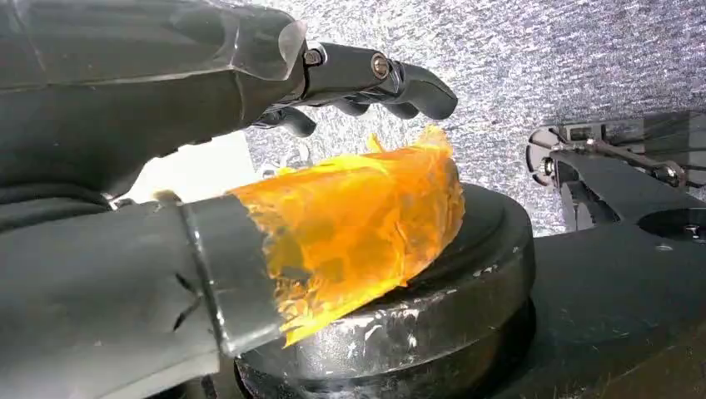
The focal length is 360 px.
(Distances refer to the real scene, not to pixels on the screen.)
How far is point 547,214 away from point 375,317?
56.0 centimetres

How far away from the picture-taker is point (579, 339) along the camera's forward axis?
0.11m

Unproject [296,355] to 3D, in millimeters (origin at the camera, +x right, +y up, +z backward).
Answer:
(-15, -37, -85)

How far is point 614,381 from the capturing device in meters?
0.10

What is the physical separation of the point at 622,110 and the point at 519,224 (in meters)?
0.46

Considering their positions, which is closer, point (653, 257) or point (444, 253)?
point (444, 253)

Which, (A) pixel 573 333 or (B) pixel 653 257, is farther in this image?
(B) pixel 653 257

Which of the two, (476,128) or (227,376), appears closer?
(227,376)

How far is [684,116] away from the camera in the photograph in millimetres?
397

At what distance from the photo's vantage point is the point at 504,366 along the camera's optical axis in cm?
10.0

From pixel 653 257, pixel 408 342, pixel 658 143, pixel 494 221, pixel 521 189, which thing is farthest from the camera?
pixel 521 189

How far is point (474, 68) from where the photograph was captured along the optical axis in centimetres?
56.3

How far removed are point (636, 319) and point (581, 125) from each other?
0.43 m

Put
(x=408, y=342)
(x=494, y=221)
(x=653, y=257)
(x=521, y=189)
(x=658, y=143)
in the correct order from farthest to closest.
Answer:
1. (x=521, y=189)
2. (x=658, y=143)
3. (x=653, y=257)
4. (x=494, y=221)
5. (x=408, y=342)

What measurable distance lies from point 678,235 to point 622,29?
0.36 meters

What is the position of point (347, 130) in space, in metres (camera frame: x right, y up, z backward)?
(-0.025, 0.152, -0.761)

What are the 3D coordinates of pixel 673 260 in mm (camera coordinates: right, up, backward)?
(127, -24, -142)

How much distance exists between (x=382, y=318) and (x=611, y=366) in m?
0.07

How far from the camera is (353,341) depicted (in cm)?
8.1

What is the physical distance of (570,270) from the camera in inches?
5.74

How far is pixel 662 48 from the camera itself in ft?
1.32

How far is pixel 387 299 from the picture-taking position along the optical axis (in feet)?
0.27
